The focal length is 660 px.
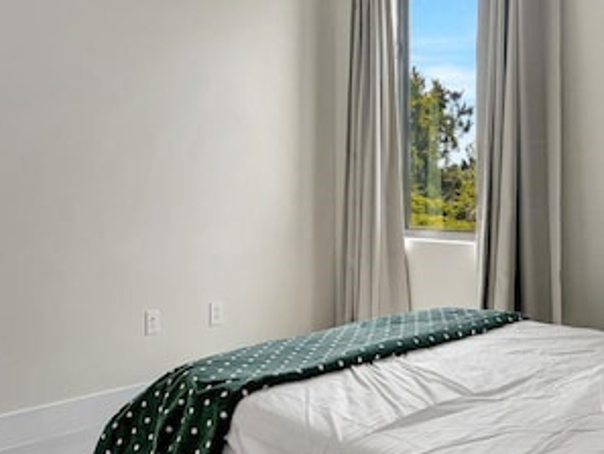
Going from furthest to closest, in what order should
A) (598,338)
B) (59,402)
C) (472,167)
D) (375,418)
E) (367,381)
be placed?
(472,167), (59,402), (598,338), (367,381), (375,418)

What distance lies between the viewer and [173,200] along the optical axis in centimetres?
337

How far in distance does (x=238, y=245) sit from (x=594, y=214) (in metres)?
1.80

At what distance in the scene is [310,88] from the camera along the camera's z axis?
159 inches

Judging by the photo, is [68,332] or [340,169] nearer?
[68,332]

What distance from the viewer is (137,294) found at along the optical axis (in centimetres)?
324

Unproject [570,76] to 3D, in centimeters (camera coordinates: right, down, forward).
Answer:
(122, -68, 306)

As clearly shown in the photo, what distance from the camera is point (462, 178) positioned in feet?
11.9

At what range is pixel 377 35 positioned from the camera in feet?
12.5

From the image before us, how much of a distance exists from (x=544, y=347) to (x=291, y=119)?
2235mm

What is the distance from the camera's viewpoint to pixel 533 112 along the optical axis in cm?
308

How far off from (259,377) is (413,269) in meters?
2.25

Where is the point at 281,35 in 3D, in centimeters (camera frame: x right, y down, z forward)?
(-12, -112, 387)

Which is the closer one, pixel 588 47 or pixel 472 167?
pixel 588 47

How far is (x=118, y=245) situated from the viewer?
3.16 m

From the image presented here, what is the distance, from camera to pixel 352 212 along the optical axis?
157 inches

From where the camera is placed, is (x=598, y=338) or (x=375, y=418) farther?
(x=598, y=338)

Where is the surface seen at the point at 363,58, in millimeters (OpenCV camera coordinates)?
(352, -985, 3884)

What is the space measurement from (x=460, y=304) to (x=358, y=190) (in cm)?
90

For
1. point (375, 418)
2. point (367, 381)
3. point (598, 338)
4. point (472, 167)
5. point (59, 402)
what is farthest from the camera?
point (472, 167)

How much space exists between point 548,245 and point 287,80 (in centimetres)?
176

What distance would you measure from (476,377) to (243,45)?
2.47 meters

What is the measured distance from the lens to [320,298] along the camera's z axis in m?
4.16
